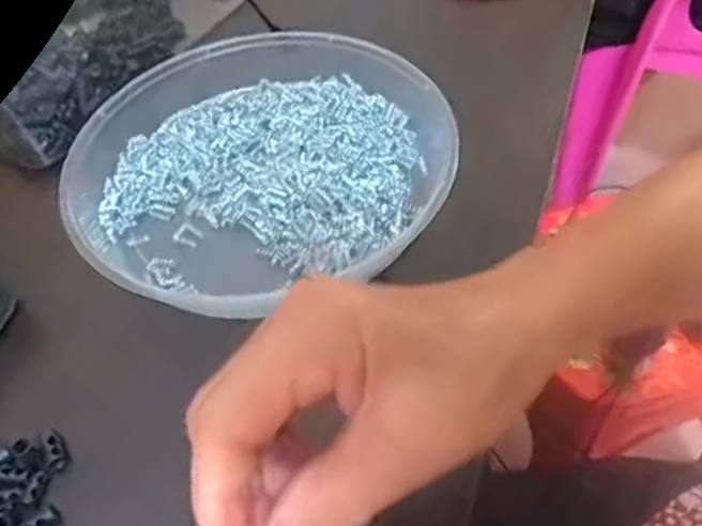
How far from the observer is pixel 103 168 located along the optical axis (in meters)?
0.430

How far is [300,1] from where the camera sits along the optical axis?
0.655 metres

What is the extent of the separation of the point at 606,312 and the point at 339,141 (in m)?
0.227

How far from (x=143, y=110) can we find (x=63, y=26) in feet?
0.603

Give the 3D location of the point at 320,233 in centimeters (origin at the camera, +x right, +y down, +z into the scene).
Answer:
(-1.8, -1.7, 38.6)

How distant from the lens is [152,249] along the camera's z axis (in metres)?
0.395

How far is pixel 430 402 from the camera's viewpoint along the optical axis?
0.180m

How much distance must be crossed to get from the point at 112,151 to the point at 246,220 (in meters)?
0.115

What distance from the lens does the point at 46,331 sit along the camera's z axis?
362 mm

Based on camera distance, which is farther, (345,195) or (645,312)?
(345,195)

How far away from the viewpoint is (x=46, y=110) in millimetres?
459

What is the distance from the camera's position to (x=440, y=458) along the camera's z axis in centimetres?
17.8

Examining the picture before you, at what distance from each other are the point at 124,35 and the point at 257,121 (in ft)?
0.559

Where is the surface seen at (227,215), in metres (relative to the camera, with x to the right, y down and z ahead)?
(-0.077, -0.030, 0.406)

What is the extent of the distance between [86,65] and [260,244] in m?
0.238

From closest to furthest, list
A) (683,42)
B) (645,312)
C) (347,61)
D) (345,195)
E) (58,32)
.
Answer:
1. (645,312)
2. (345,195)
3. (347,61)
4. (58,32)
5. (683,42)

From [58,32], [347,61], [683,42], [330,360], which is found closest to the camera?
[330,360]

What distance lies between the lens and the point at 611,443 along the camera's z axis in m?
0.672

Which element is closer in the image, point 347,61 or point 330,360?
point 330,360

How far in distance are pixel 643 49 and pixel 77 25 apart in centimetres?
86.9

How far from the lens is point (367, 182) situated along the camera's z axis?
1.339 ft

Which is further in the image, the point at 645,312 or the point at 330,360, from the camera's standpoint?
the point at 645,312

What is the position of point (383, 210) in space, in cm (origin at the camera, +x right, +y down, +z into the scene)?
(2.0, -3.2, 39.3)
